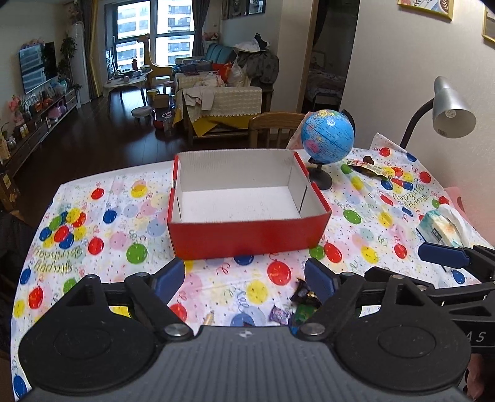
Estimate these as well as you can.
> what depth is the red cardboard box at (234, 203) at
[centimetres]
53.7 cm
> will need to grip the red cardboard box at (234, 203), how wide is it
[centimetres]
28.0 cm
